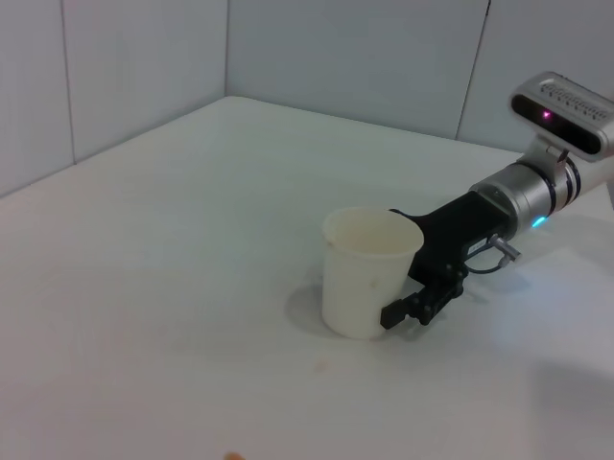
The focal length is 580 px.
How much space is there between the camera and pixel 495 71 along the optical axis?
2.795 ft

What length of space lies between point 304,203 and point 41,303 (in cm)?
29.7

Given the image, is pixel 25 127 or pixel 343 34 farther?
pixel 343 34

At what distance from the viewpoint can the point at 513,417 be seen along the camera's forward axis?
384 mm

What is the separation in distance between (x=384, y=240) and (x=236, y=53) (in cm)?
61.8

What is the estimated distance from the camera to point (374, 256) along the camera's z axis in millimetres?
391

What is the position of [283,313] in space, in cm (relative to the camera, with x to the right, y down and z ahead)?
(-1.3, 6.4, 45.6)

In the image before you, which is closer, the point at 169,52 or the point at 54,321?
the point at 54,321

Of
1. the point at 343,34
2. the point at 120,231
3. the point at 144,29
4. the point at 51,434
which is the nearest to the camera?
the point at 51,434

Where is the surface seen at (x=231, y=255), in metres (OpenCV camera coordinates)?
(-0.062, 0.021, 0.526)

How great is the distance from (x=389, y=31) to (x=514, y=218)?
18.50 inches

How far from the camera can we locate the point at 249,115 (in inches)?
35.71

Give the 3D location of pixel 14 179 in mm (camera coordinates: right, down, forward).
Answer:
(-282, -52, 584)

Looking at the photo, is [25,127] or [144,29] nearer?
[25,127]

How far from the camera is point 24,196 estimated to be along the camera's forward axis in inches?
22.79

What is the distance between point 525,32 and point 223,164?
463 millimetres

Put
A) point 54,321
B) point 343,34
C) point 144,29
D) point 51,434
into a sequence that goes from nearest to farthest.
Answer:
1. point 51,434
2. point 54,321
3. point 144,29
4. point 343,34

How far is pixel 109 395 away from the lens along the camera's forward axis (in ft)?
1.186

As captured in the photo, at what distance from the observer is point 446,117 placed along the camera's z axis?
35.46 inches

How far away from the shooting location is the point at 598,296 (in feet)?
1.757

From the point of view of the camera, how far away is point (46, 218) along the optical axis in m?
0.547

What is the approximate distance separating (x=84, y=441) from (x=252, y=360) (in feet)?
0.387

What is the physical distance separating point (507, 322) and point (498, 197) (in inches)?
4.24
